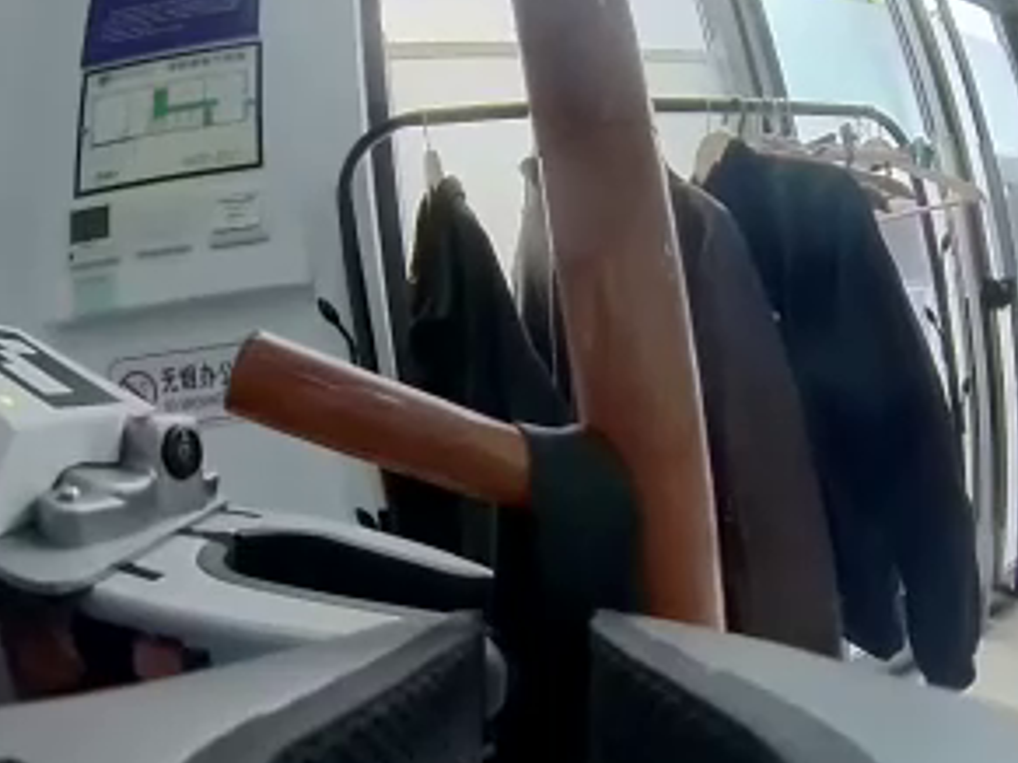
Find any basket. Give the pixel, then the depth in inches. I can't see the basket here.
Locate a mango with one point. This photo doesn't show any mango.
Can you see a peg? Yes
